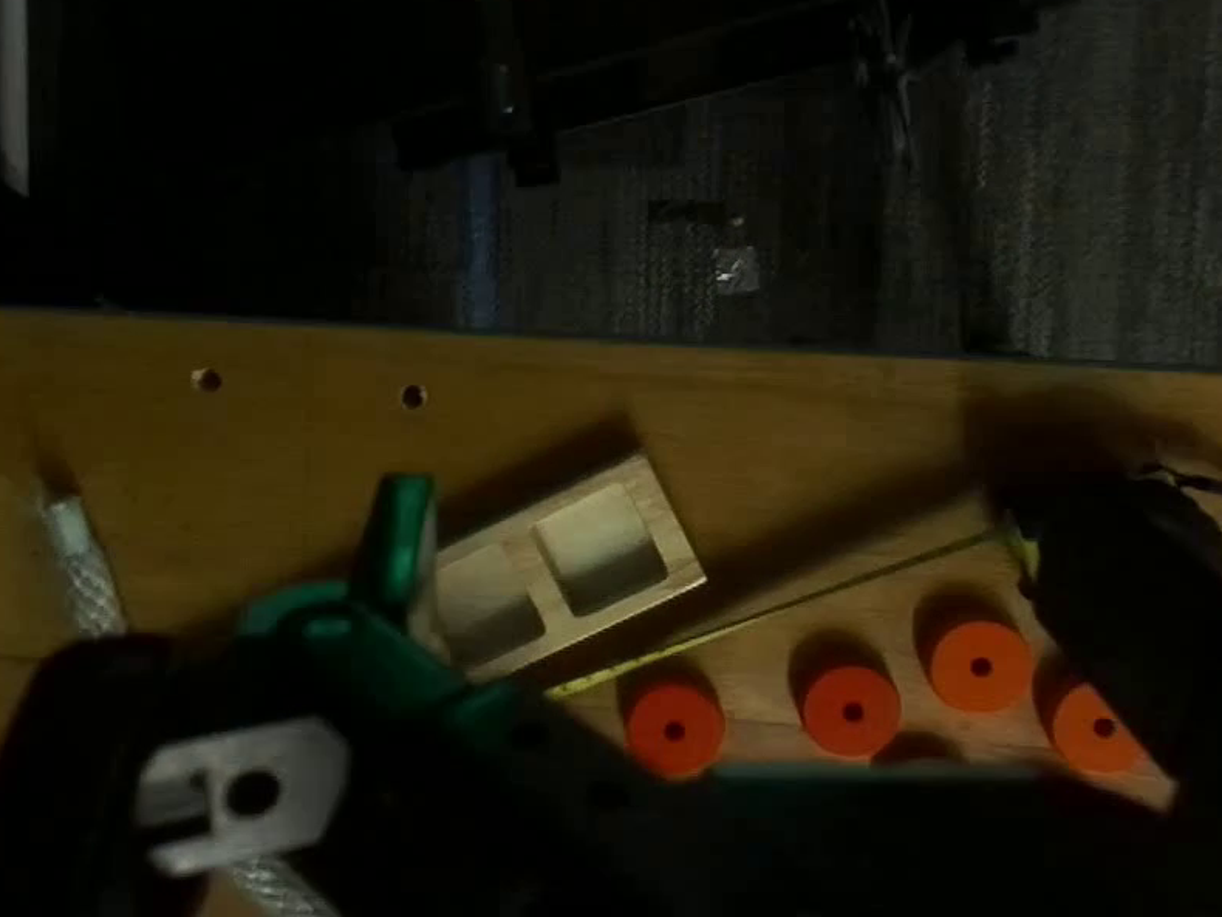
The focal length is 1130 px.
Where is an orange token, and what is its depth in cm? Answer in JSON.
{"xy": [851, 710], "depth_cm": 42.5}
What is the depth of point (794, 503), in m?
0.42
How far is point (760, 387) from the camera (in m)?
0.42
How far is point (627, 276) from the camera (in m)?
1.30
